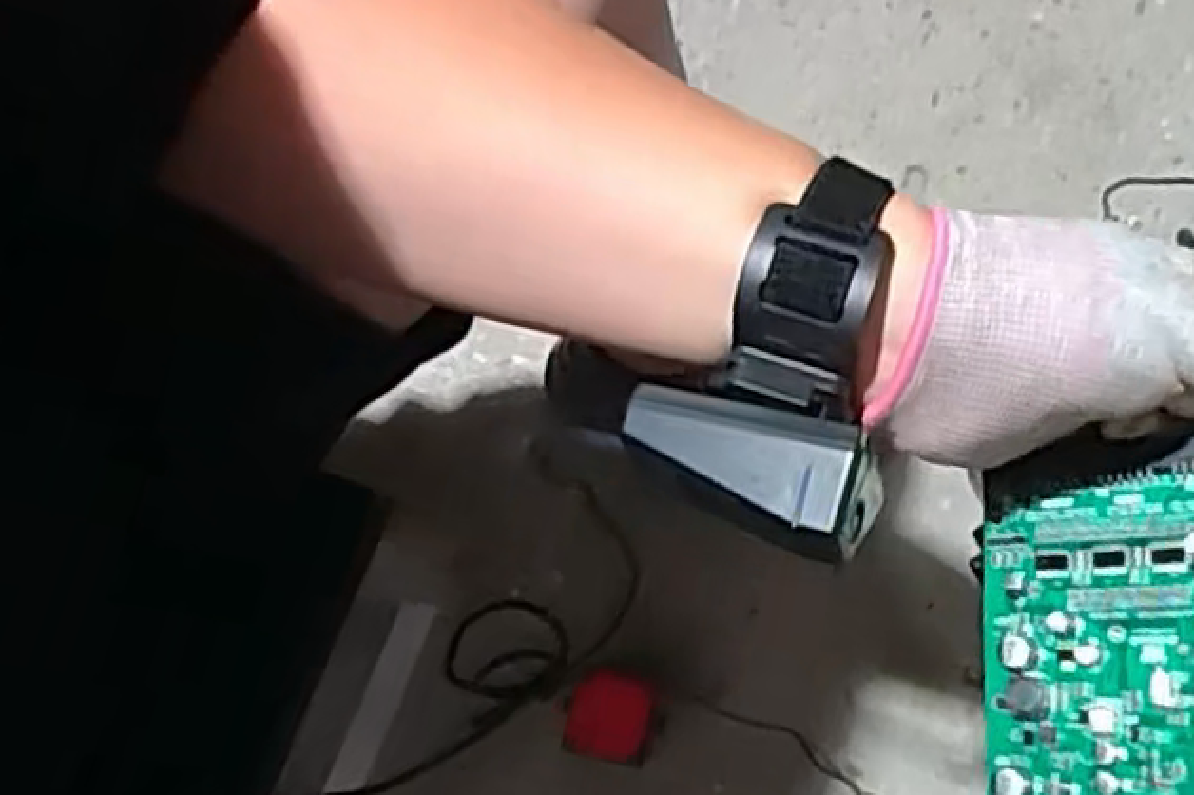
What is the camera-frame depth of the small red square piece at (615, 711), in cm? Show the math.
Edge pixels: (610, 669), (610, 763)
Actual size across the view ≈ 6.2 cm
Size in the image = 763 - 669 = 94 px
Focal length ≈ 1240 px
Depth = focal length · actual size / size in the image = 1240 · 6.2 / 94 = 81.8 cm
